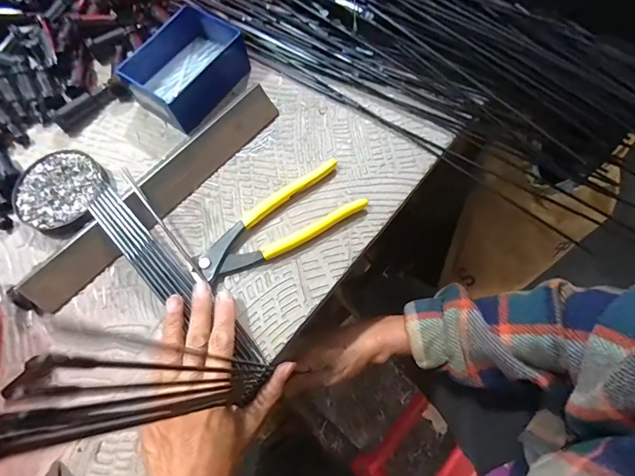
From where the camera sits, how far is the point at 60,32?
42.6 centimetres

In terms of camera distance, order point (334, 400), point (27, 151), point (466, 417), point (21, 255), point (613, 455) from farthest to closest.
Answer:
1. point (334, 400)
2. point (466, 417)
3. point (27, 151)
4. point (21, 255)
5. point (613, 455)

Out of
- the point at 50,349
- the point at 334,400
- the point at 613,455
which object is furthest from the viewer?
the point at 334,400

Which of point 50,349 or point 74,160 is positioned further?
point 74,160

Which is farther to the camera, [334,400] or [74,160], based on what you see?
[334,400]

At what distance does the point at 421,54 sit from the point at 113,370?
1.356ft

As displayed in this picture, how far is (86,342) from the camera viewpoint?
1.039 feet

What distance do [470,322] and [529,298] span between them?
0.198 ft

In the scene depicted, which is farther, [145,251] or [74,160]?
[74,160]

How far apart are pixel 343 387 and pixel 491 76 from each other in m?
0.863

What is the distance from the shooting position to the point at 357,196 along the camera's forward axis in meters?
0.351

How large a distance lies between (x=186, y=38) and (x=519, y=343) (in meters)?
0.460

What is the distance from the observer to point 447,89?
382mm

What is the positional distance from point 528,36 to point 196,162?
335 millimetres

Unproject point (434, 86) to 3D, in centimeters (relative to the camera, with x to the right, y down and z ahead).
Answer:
(12.0, -15.5, 38.6)

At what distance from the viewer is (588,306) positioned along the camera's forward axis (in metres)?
0.313

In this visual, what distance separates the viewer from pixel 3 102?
403 mm

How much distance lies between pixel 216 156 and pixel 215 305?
15.4 cm

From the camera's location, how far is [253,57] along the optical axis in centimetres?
42.0

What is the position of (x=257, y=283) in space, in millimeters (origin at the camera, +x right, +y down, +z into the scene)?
(-53, 40, 326)

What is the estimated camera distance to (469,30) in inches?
14.62

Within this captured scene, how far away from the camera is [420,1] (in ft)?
1.257

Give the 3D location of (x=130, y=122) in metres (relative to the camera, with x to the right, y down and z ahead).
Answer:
(-0.201, -0.124, 0.403)
